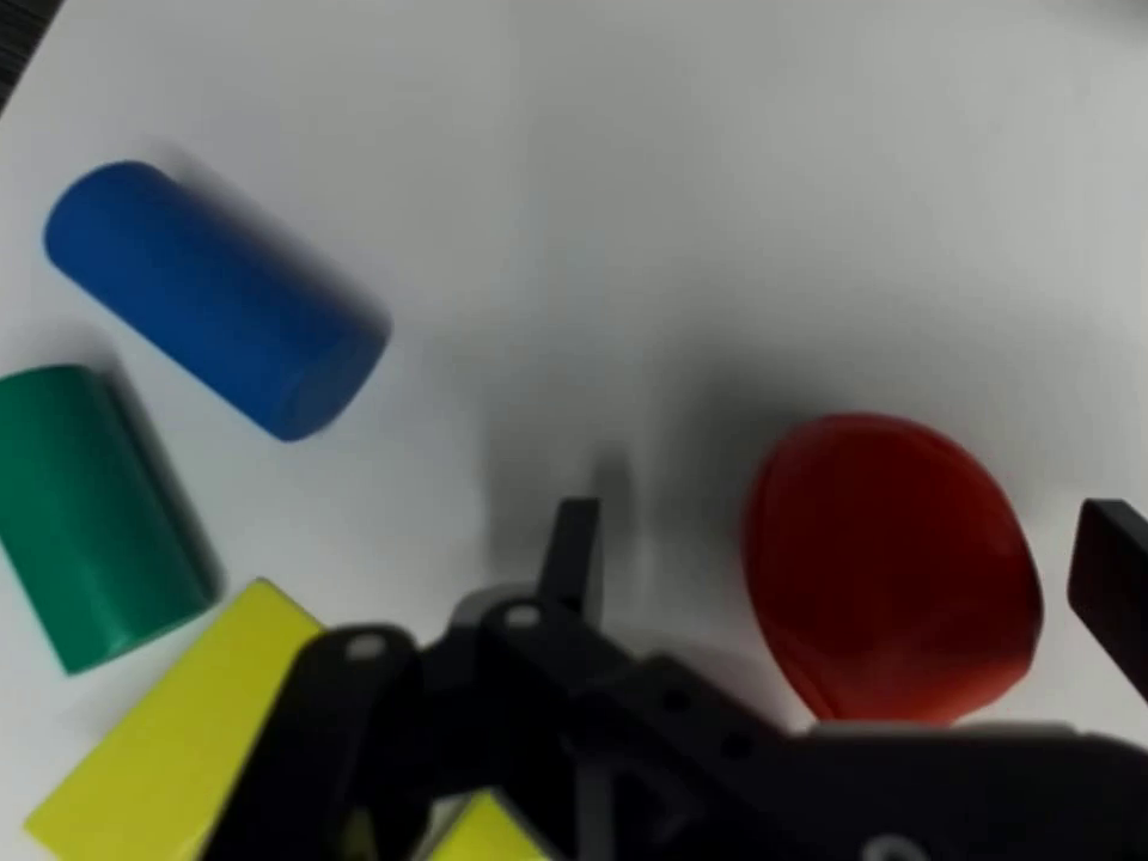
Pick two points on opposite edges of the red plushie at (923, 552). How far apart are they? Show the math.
Real size ≈ 5.1 cm
Edges: (757, 624), (1014, 514)
Size in the image = sqrt((1014 - 757)^2 + (624 - 514)^2) = 280 px
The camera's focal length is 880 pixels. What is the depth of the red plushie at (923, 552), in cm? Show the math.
Depth = focal length * real size / size in the image = 880 * 5.1 / 280 = 16.0 cm
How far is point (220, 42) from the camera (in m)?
0.196
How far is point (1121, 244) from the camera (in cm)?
18.3
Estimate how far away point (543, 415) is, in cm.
19.4
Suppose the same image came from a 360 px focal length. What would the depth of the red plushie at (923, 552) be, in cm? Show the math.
Depth = focal length * real size / size in the image = 360 * 5.1 / 280 = 6.6 cm
